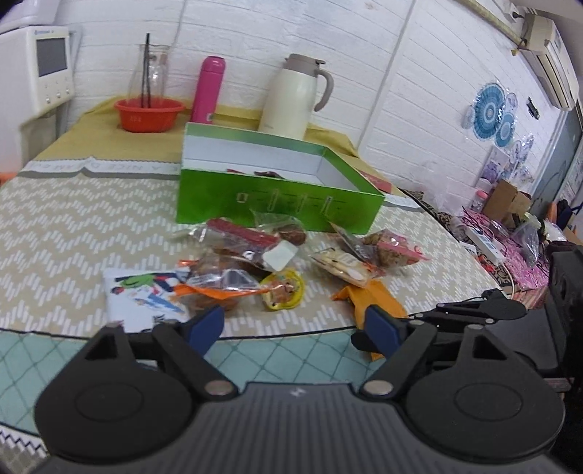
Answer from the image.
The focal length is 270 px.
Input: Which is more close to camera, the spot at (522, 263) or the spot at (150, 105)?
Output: The spot at (522, 263) and the spot at (150, 105) differ in depth, and the closer of them is the spot at (150, 105).
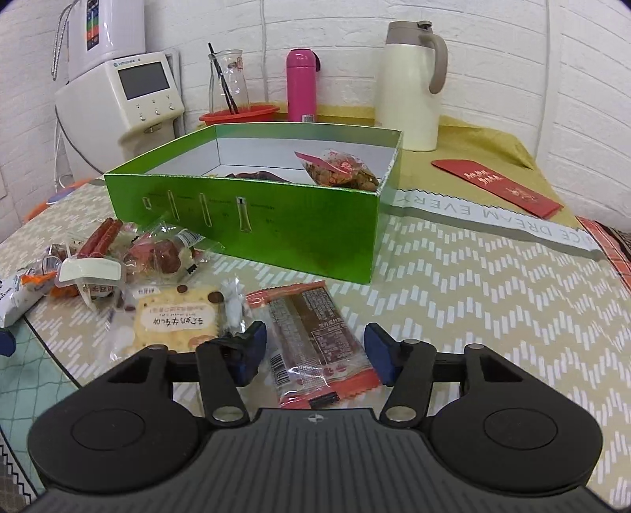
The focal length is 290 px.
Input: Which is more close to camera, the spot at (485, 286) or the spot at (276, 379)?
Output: The spot at (485, 286) and the spot at (276, 379) differ in depth, and the closer of them is the spot at (276, 379).
